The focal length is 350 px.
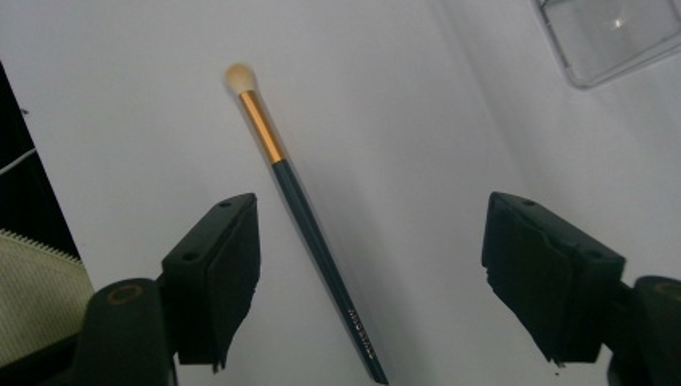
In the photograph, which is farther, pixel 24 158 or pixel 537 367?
pixel 24 158

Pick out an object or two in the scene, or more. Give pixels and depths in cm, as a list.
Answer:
- makeup brush (310, 224): 15.7 cm

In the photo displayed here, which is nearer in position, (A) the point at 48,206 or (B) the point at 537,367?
(B) the point at 537,367

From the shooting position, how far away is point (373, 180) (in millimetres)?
160

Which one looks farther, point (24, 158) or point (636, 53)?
point (24, 158)

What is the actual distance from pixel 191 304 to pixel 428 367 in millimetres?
128

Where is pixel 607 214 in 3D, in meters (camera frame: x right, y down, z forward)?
(0.123, 0.010, 0.158)

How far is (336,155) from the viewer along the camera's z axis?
6.33 inches

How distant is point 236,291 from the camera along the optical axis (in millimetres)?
76

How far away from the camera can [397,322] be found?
157 mm

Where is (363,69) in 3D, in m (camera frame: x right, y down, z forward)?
(0.011, -0.057, 0.162)

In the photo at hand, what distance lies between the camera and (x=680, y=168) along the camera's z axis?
0.159m

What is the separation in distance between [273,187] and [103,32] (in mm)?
109

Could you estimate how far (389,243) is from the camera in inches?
6.26

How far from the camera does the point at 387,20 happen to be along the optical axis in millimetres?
163

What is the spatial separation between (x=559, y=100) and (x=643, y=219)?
6.6cm

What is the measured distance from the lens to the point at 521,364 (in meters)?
0.156
